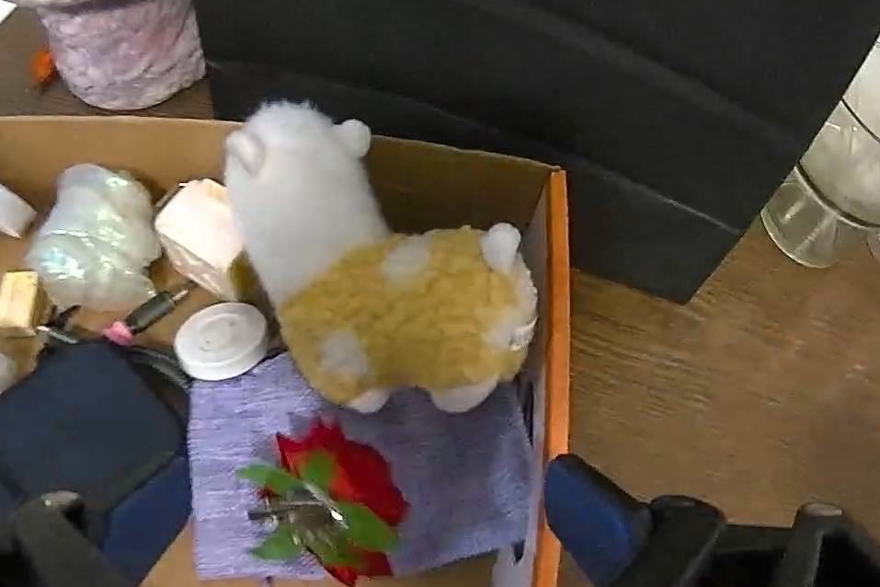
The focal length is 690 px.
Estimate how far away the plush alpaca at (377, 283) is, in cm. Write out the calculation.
True size ≈ 12.4 cm
Endpoints: (225, 179), (512, 375)
Apparent size = sqrt((512 - 225)^2 + (375 - 179)^2) = 348 px
Depth = focal length * true size / apparent size = 690 * 12.4 / 348 = 24.6 cm
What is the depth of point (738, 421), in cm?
28.1
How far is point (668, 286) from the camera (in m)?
0.300
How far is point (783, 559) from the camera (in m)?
0.073
